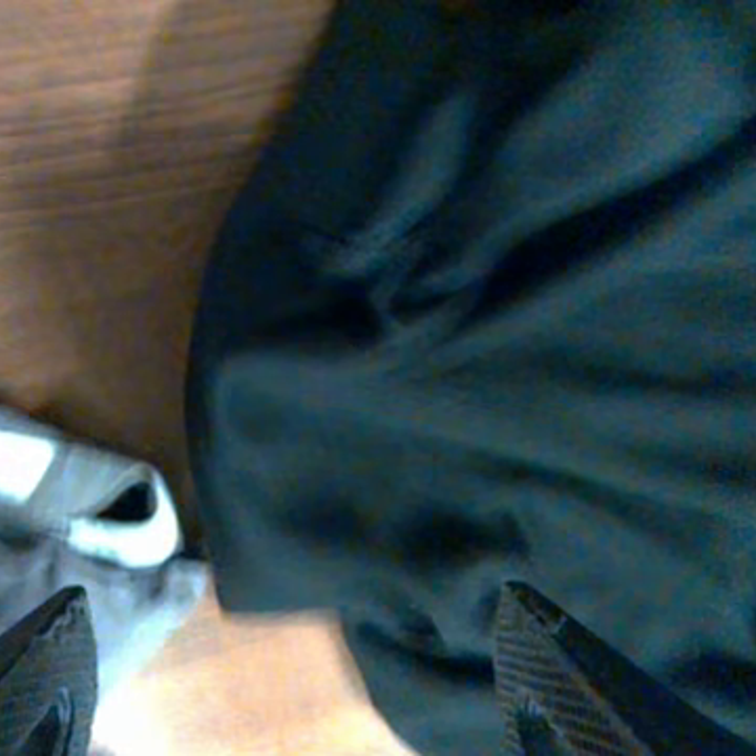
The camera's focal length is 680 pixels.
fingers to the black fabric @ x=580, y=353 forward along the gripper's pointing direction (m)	0.138
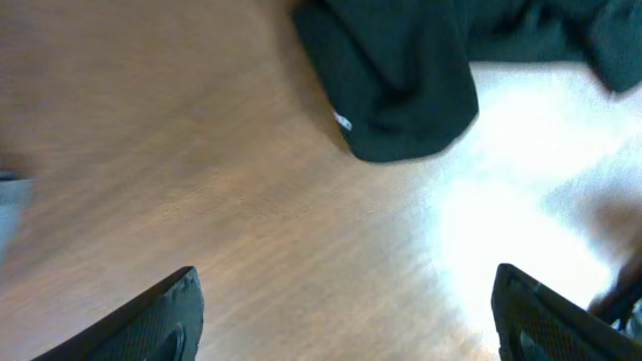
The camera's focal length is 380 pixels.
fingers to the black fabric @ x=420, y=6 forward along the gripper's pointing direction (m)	0.193
